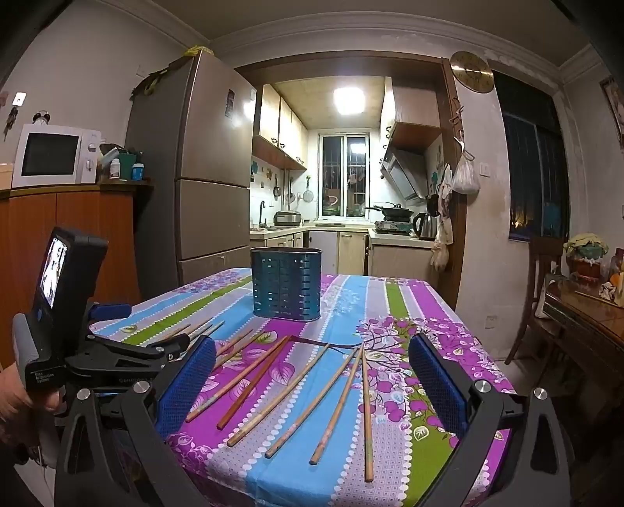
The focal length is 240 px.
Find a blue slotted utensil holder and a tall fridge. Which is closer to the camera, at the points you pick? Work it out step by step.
Blue slotted utensil holder: pixel (284, 275), depth ~ 46.4 cm
Tall fridge: pixel (191, 129), depth ~ 82.6 cm
Depths: 46.4 < 82.6
Closer to the camera: blue slotted utensil holder
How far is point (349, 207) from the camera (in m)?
3.566
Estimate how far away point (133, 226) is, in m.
0.994
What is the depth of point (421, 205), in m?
2.236
